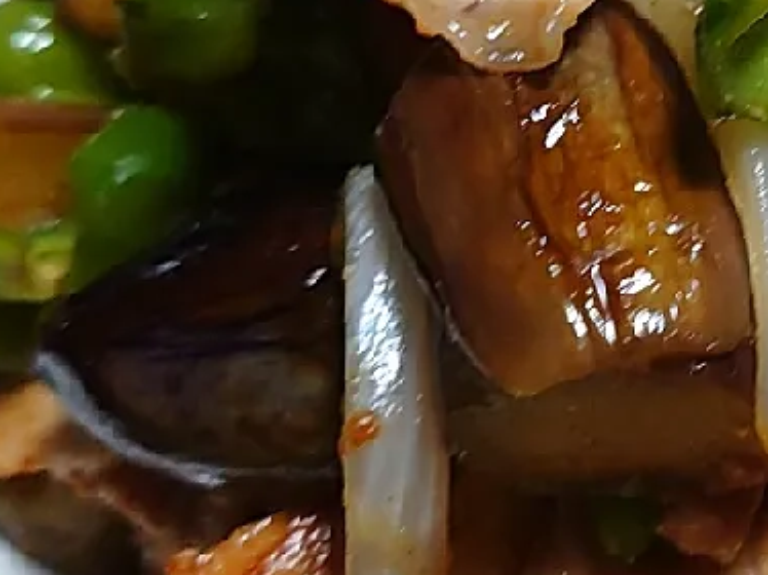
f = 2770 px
Measured from the camera, the eggplant piece at (x=567, y=210) is 26.0 cm away.
Measured point to point, the eggplant piece at (x=567, y=210) and the spot at (x=680, y=175) are 1.2 cm apart.
Between the spot at (x=40, y=573) and the spot at (x=680, y=175), the greater distance from the camera belongs to the spot at (x=40, y=573).
The z-distance from the camera to the spot at (x=358, y=430) is 26.9 cm.
